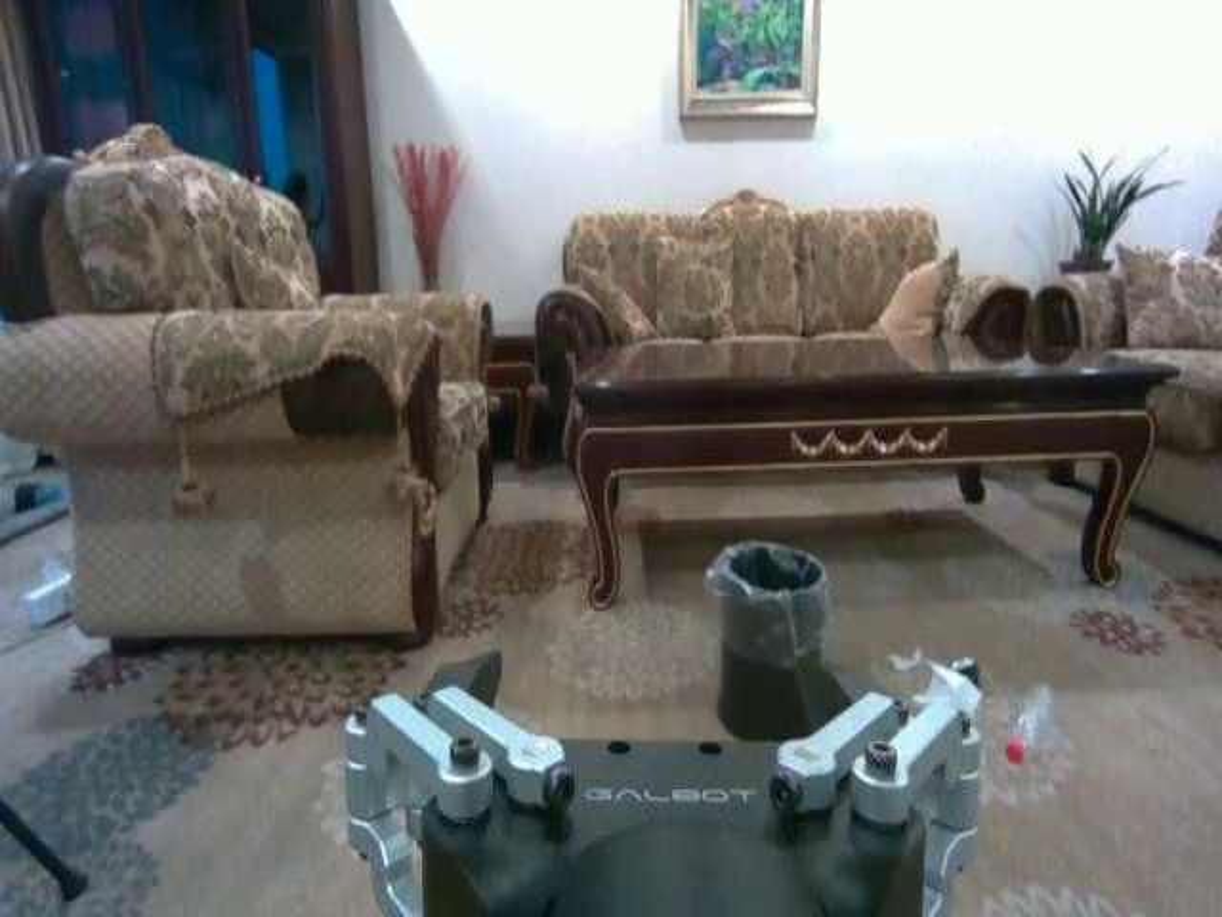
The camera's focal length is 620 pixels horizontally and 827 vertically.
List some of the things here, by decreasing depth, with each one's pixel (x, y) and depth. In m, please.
gold framed painting: [739, 58], 3.421 m
red dried flower: [430, 180], 3.398 m
green potted plant: [1100, 205], 3.377 m
beige patterned sofa: [825, 272], 3.301 m
beige throw pillow: [694, 279], 3.165 m
dark wooden cabinet: [268, 90], 3.130 m
beige throw pillow: [915, 306], 2.999 m
wooden side table: [512, 369], 2.862 m
beige throw pillow: [627, 323], 2.851 m
beige throw pillow: [1173, 300], 2.310 m
beige patterned sofa: [1165, 308], 2.309 m
beige throw pillow: [260, 283], 1.794 m
dark wooden coffee table: [652, 409], 1.705 m
beige patterned sofa: [245, 449], 1.505 m
beige throw pillow: [149, 235], 1.477 m
black trash bin: [776, 684], 1.231 m

